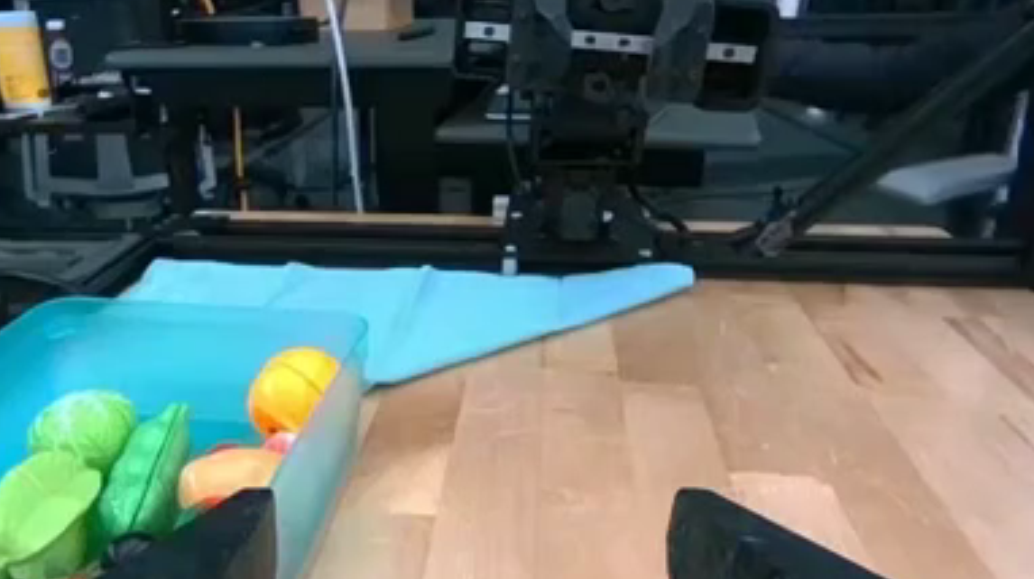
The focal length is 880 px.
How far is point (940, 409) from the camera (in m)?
0.496
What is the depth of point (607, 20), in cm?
51.9
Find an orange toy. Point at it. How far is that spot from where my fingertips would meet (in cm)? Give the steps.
Where the fingertips would meet: at (479, 530), depth: about 11.0 cm
Orange toy: at (296, 377), depth: about 43.2 cm
Ahead = object depth - fingertip depth = 43.2 - 11.0 = 32.2 cm
Right of the fingertips: about -6.0 cm
Down from the fingertips: about -1.9 cm
Straight-line distance = sqrt(ahead^2 + right^2 + down^2) = sqrt(32.2^2 + (-6.0)^2 + (-1.9)^2) = 32.8 cm
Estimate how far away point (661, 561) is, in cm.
37.4
